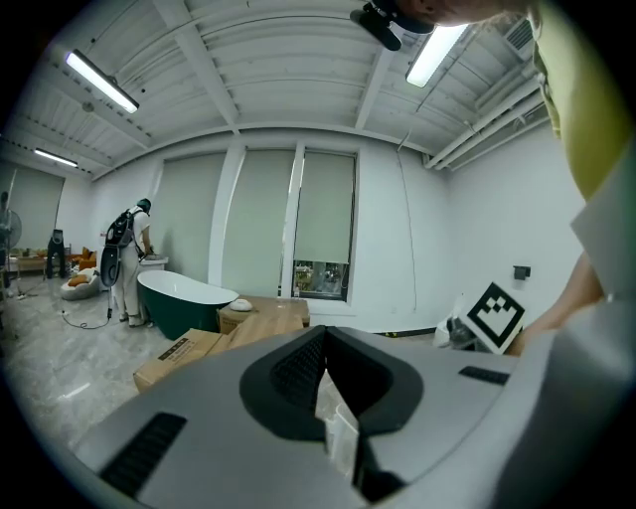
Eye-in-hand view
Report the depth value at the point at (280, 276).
That's 1.83 metres.
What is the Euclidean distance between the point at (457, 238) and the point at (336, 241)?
Close to 1.92 metres.
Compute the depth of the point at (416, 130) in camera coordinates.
Roughly 1.53 metres from the viewpoint.
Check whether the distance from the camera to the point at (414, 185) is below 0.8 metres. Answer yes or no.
No
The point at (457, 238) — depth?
1.84 metres or so.
